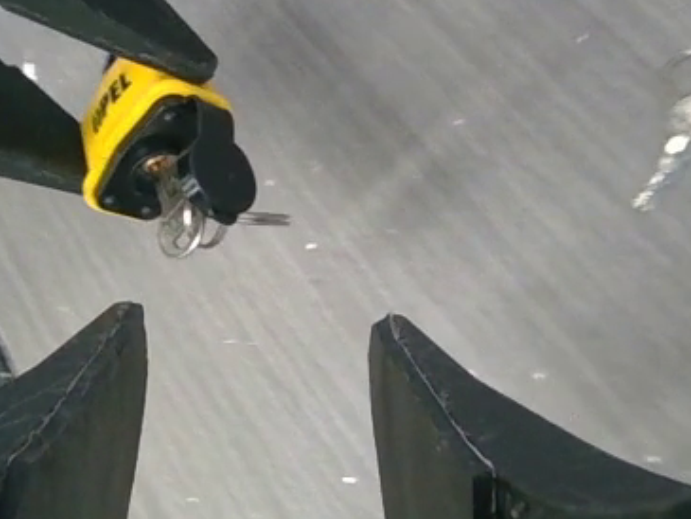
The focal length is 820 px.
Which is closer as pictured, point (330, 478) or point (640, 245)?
point (640, 245)

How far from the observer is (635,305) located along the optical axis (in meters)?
0.29

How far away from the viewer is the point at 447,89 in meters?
0.32

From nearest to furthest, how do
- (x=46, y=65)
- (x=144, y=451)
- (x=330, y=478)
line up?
(x=330, y=478) → (x=144, y=451) → (x=46, y=65)

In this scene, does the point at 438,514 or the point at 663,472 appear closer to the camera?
the point at 438,514

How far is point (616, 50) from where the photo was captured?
0.30 metres

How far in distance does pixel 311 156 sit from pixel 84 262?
13.4cm

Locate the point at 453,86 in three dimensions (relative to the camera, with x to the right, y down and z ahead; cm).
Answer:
(4.1, -6.8, 32.1)

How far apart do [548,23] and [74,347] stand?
0.24 meters

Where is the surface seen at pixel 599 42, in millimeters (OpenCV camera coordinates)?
(90, -78, 299)

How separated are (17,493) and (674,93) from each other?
269mm

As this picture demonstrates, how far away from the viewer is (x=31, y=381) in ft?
0.34

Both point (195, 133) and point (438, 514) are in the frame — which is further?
point (195, 133)

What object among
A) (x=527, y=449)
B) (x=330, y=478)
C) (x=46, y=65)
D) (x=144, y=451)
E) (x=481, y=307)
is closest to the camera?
(x=527, y=449)

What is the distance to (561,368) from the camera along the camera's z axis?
0.30m

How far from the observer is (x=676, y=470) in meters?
0.28

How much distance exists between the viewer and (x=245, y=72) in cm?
36.3

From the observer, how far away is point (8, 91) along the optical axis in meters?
0.25

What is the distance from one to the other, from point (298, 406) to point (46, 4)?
0.20 meters

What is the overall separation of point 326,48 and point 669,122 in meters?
0.14

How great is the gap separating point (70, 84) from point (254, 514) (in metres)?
0.23

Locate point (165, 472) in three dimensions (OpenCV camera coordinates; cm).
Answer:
(-8.2, 9.7, 36.9)

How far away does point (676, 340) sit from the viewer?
0.28 metres
